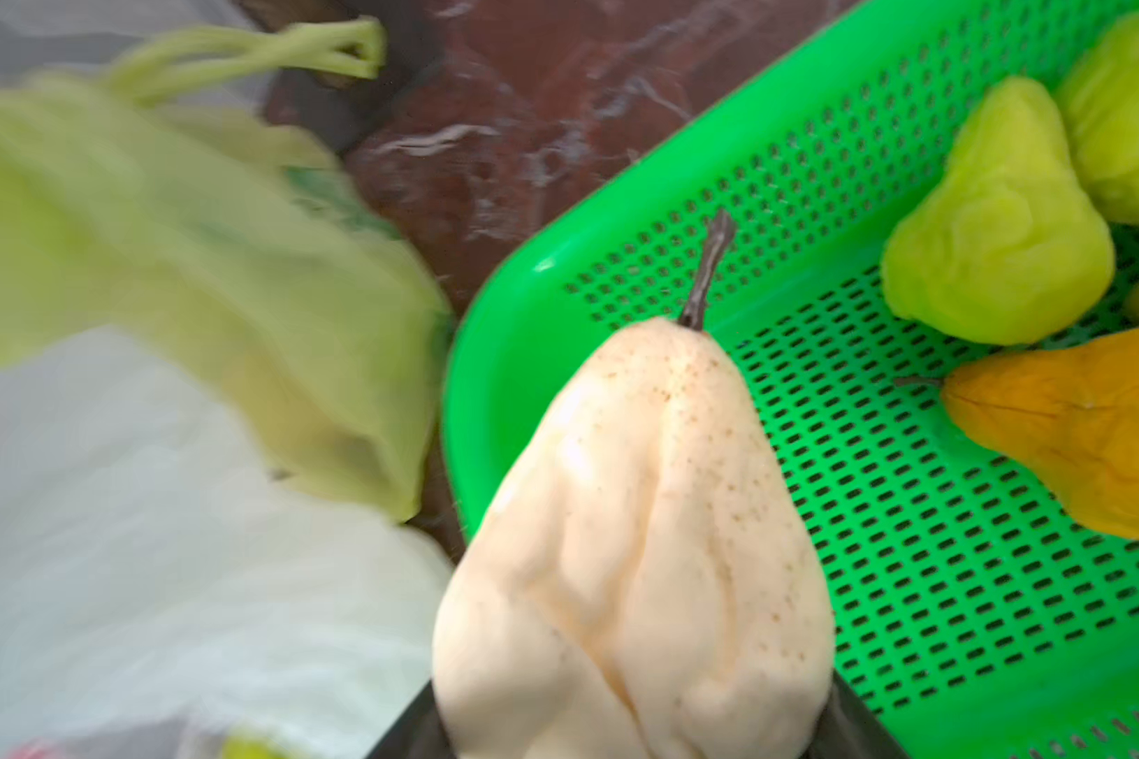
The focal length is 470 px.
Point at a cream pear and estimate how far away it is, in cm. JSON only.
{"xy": [631, 555], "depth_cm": 7.2}
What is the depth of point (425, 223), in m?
0.34
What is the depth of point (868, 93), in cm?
17.2
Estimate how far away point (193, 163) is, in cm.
18.8
